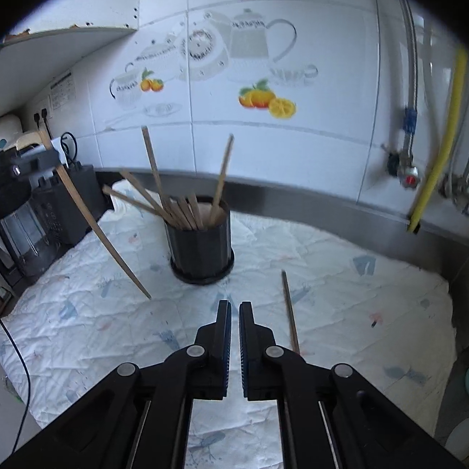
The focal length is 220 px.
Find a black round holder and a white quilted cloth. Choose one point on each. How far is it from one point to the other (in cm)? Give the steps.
Black round holder: at (202, 255), depth: about 32.8 cm
White quilted cloth: at (372, 312), depth: about 29.9 cm
Difference across the image: about 28.6 cm
Depth difference = 32.8 - 29.9 = 2.9 cm
Distance = sqrt(difference across the image^2 + depth difference^2) = sqrt(28.6^2 + 2.9^2) = 28.7 cm
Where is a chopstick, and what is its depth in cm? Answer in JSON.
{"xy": [107, 189], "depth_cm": 23.0}
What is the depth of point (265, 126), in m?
0.343
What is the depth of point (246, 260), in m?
0.405
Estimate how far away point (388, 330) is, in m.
0.269
